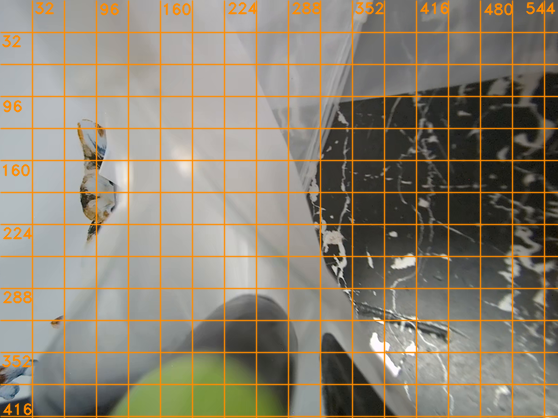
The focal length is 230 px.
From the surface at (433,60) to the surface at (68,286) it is 62.5 cm.
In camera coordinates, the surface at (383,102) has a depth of 15.2 cm.
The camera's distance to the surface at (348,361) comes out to 7.7 cm.
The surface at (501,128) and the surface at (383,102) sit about 5.8 cm from each other.
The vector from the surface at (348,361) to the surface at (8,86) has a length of 59.2 cm.
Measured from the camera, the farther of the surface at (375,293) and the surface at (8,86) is the surface at (8,86).
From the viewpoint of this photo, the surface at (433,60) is 13.7 cm away.
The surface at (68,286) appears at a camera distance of 43.4 cm.
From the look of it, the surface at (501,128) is 12.5 cm from the camera.
